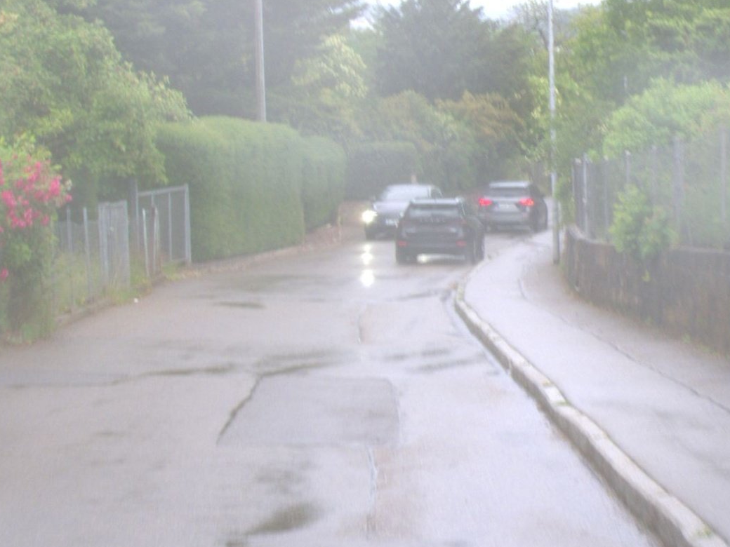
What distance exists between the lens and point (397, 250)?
52496 millimetres

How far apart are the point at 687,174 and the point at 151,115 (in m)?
14.4

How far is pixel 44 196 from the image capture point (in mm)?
23887

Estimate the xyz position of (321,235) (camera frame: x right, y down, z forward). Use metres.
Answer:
(-1.05, -0.90, 57.04)

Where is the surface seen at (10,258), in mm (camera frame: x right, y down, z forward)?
(-3421, -143, 23359)

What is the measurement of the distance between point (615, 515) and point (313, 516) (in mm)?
1467

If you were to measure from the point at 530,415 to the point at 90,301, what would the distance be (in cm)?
1314

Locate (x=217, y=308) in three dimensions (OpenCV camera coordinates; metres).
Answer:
(-1.85, 0.44, 30.15)

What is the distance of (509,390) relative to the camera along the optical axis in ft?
60.7

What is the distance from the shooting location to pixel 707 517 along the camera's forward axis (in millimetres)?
10479

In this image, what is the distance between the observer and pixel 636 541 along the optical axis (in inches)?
427

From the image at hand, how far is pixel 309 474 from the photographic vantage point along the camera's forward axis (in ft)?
44.4

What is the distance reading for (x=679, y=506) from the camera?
1091 cm

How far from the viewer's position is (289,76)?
218 ft

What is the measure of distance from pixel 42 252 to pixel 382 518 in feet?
43.7

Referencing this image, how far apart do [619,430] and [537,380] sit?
4.55 metres

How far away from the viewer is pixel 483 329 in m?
26.6

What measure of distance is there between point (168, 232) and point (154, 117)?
188 cm
